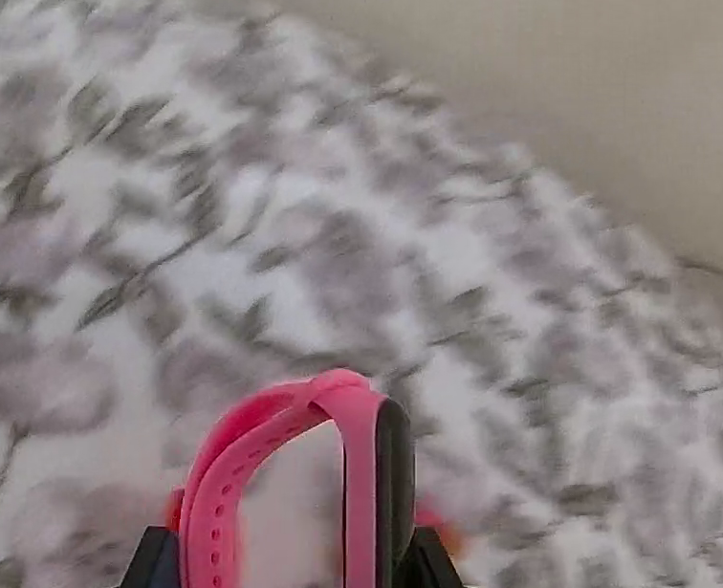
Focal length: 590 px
**Which is the more faraway one, point (507,376) or point (1,189)?**
point (507,376)

**Which one is more in the foreground, point (137,88) or point (367,59)?**
point (137,88)

**At what distance from the camera does point (592,517) appear in cm? Leave out the unit.**
26.9

**Please report the distance between the lens and point (528,505). Answer in cm. Leave out the unit.**
24.6

**What is the depth value of point (198,397) in cm? Leave out the unit.**
22.4

**Could you work out the distance between point (1,189) and point (367,59) in cm? Leave out the unit.**
26.4

**How far is point (528,505) located from point (592,517) in cm? Leave out the unit.**
5.2

